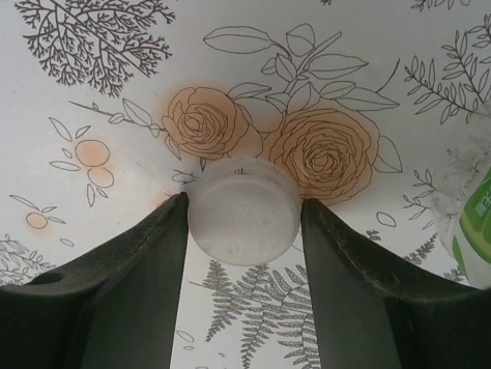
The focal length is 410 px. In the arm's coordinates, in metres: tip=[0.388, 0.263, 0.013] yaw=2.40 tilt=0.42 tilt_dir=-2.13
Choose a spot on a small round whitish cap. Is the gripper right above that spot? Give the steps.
Small round whitish cap: at (244, 202)
Going straight down, the gripper lands at: (243, 204)
Offset right in the picture ~ 0.001 m
Offset up in the picture ~ 0.009 m
Picture right, in the arm's axes = (cos(yaw), sin(yaw)) = (cos(2.40), sin(2.40)) = (-0.737, 0.675)
Picture up, in the arm's axes = (-sin(yaw), cos(yaw)) = (-0.675, -0.737)
Move = offset right * picture right + offset up * picture up = 0.001 * (-0.737, 0.675) + 0.009 * (-0.675, -0.737) = (-0.007, -0.006) m
Goal = tip + move = (0.388, 0.263) + (-0.007, -0.006) = (0.381, 0.257) m
Length of the move = sqrt((-0.007)**2 + (-0.006)**2) = 0.009 m
Lined up (within 0.02 m)? 0.009 < 0.02, so yes
